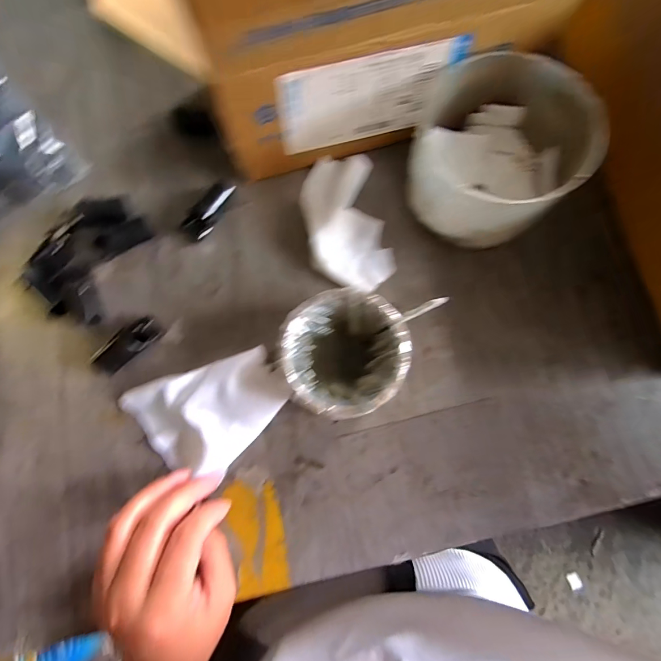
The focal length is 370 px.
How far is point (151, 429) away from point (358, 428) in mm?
159

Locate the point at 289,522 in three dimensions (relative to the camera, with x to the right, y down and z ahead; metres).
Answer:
(-0.030, 0.142, 0.273)

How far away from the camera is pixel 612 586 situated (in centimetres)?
89.3

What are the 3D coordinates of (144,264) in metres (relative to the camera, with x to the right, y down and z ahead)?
(-0.158, -0.056, 0.315)

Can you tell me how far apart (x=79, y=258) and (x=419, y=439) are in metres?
0.31

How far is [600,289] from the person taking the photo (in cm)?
29.4

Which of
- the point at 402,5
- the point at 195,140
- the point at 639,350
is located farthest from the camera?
the point at 195,140

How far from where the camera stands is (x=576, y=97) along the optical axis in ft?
0.80

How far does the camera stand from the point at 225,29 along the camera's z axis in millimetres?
199

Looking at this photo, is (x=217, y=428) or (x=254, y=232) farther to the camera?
(x=254, y=232)

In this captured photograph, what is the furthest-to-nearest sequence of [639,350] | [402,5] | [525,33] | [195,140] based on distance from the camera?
1. [195,140]
2. [639,350]
3. [525,33]
4. [402,5]

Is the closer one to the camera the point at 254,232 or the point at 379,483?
the point at 379,483

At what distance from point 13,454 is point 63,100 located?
31.6 centimetres

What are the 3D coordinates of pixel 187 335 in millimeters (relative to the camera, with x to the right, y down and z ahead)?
(-116, 4, 302)

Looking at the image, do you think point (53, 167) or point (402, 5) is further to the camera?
point (53, 167)

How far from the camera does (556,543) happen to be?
926 mm

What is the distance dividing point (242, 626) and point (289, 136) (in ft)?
1.45

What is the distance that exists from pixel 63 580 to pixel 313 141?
1.251 ft

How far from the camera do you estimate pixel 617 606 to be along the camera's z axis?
2.906 feet

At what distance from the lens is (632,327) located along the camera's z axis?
28.7 cm

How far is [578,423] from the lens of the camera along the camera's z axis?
0.28m

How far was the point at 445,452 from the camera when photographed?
28.0cm

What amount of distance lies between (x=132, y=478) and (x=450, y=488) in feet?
0.79
